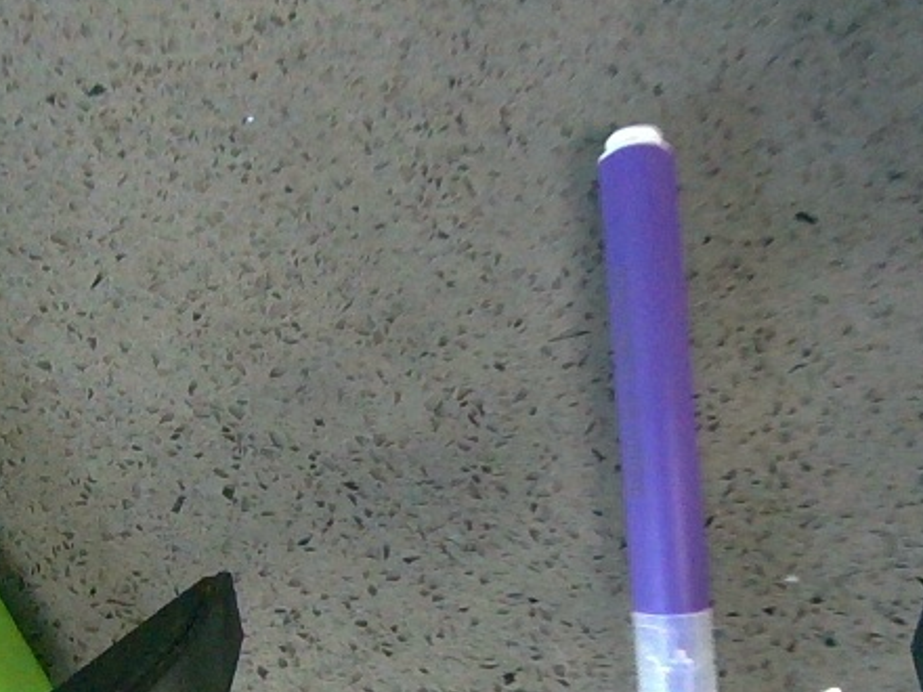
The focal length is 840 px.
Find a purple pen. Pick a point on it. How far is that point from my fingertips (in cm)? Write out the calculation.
Where the fingertips would meet: at (565, 612), depth ≈ 10.2 cm
Purple pen: at (640, 193), depth ≈ 16.5 cm
Ahead = object depth − fingertip depth = 16.5 − 10.2 = 6.3 cm
Right of the fingertips ≈ 2.0 cm
Down from the fingertips ≈ -6.9 cm
Total distance = √(ahead² + right² + down²) = √(6.3² + 2.0² + (-6.9)²) = 9.6 cm
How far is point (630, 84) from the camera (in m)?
0.179
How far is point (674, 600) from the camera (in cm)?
15.8
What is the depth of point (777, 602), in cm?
16.8
